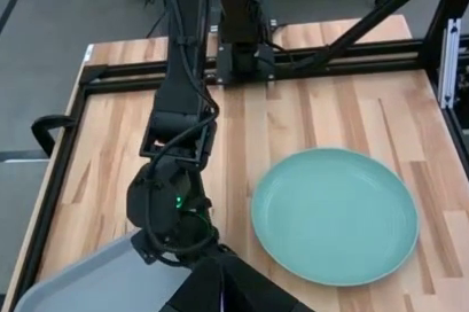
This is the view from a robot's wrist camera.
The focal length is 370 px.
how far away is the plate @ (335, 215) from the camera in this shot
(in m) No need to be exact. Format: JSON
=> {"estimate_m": 0.61}
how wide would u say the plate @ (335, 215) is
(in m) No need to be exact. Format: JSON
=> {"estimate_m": 0.25}
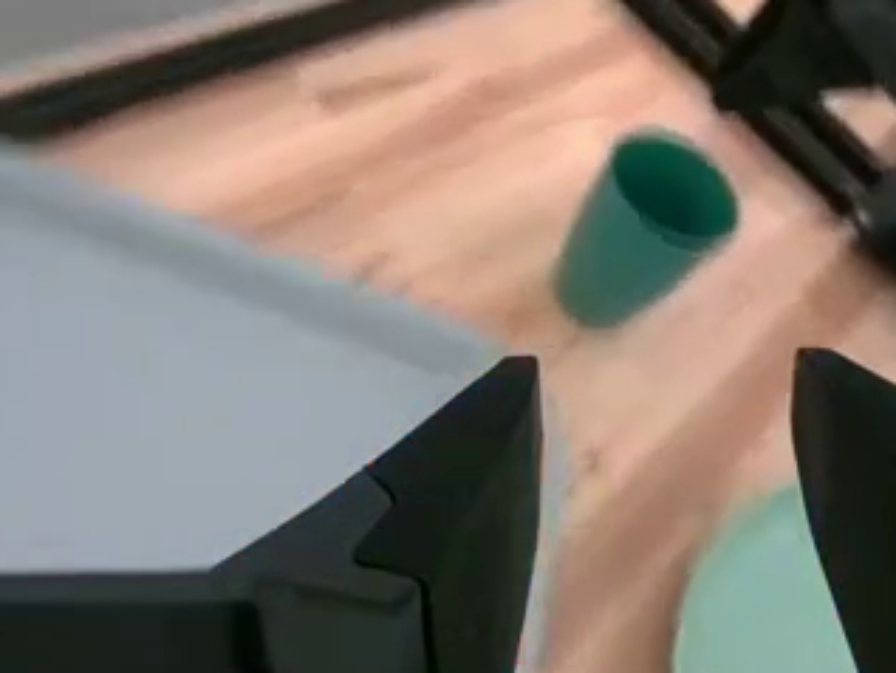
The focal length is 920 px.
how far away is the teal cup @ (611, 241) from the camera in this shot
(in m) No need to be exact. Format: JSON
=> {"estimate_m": 0.48}
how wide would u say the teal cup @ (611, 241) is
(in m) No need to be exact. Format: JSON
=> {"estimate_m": 0.06}
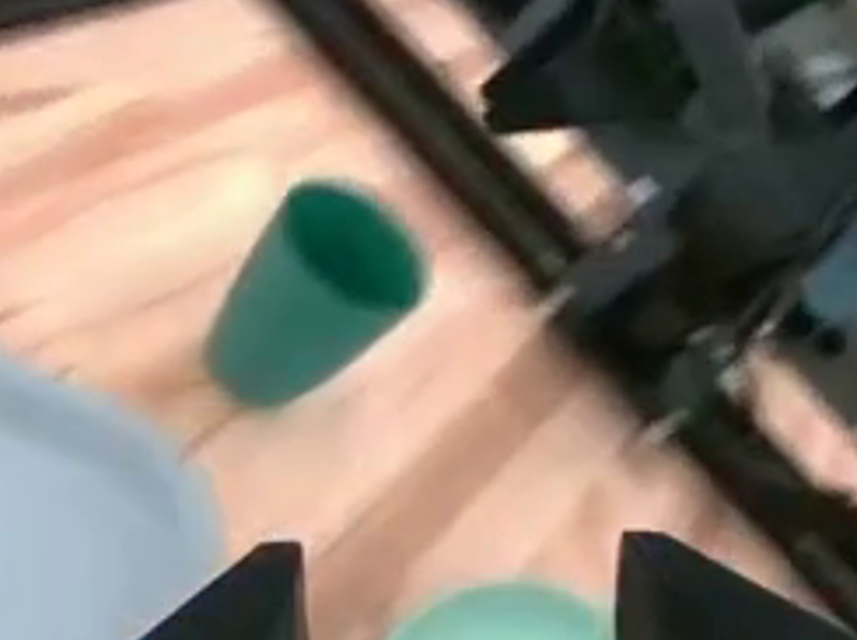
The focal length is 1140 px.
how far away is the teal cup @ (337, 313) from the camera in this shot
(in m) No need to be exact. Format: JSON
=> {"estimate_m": 0.50}
